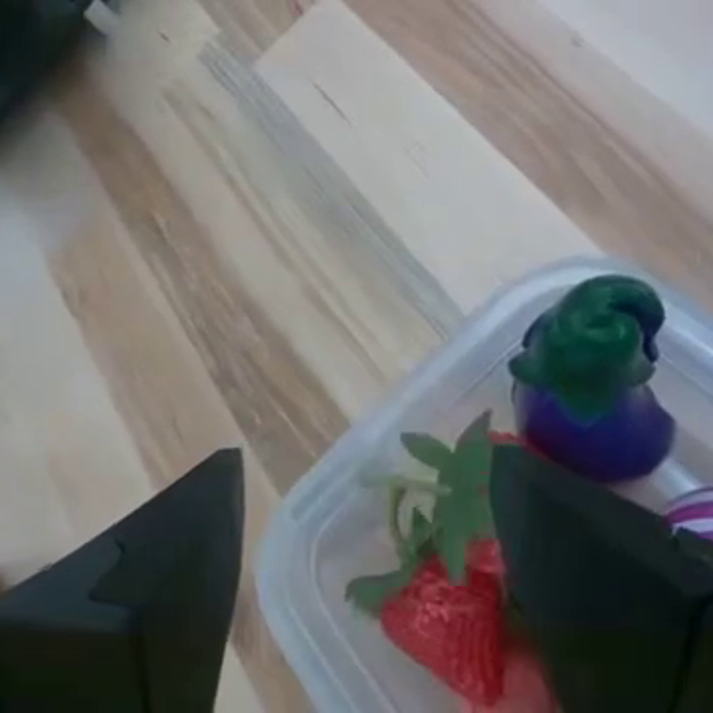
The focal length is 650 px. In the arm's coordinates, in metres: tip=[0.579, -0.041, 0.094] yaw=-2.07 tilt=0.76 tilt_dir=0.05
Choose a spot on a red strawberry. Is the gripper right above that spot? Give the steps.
Red strawberry: at (444, 616)
Where the gripper would land: (445, 489)
Gap right in the picture ≈ -0.003 m
Gap up in the picture ≈ -0.029 m
Picture right, in the arm's axes = (cos(yaw), sin(yaw)) = (cos(-2.07), sin(-2.07)) = (-0.479, -0.878)
Picture up, in the arm's axes = (-sin(yaw), cos(yaw)) = (0.878, -0.479)
Move = gap right · picture right + gap up · picture up = -0.003 · (-0.479, -0.878) + (-0.029) · (0.878, -0.479) = (-0.024, 0.017) m
New position = tip + move = (0.579, -0.041) + (-0.024, 0.017) = (0.555, -0.024) m
Distance to move = √((-0.024)² + 0.017²) = 0.029 m
Lined up (within 0.02 m)? 0.029 ≥ 0.02, so no
